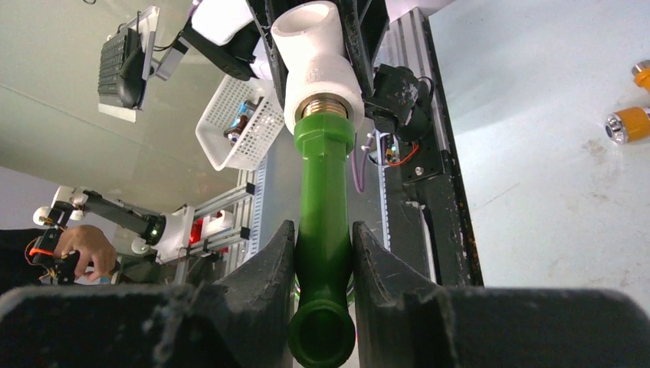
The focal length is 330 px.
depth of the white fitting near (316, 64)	15.1 cm
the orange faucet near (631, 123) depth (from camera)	36.2 cm
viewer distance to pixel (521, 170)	45.5 cm
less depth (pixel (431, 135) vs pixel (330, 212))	pixel (330, 212)
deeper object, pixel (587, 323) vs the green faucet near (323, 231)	the green faucet near (323, 231)
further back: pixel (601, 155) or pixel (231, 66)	pixel (231, 66)
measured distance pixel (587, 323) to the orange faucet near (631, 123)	46.2 cm
